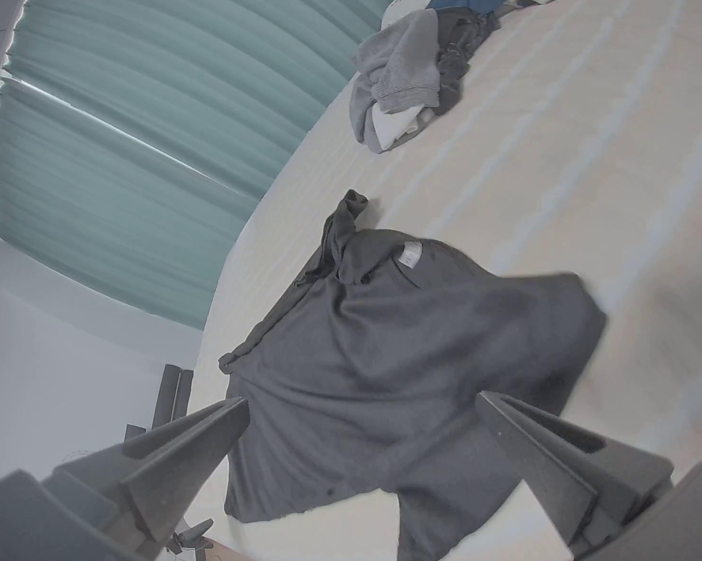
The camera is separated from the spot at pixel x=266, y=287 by 56.0 cm.
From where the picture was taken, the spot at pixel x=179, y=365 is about 205.1 cm away.
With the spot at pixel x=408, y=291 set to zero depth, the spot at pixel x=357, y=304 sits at 4.1 cm.
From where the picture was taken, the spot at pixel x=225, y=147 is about 132.3 cm away.
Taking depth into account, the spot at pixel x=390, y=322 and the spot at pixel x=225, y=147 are 162.1 cm apart.
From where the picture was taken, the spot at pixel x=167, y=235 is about 162.3 cm away.
